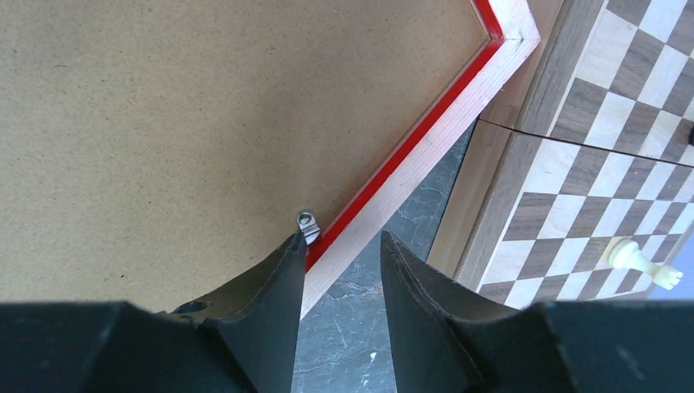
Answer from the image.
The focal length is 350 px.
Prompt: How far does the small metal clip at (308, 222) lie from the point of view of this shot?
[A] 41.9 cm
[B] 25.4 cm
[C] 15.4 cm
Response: [C]

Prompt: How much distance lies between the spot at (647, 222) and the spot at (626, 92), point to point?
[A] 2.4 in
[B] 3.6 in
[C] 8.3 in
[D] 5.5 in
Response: [D]

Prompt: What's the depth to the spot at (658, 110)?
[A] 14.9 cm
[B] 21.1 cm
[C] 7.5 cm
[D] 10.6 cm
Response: [B]

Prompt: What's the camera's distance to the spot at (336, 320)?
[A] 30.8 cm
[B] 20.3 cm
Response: [B]

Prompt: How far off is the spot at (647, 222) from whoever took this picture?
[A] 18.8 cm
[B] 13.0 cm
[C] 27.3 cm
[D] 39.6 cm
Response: [C]

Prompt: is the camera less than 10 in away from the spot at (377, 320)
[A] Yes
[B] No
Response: [A]

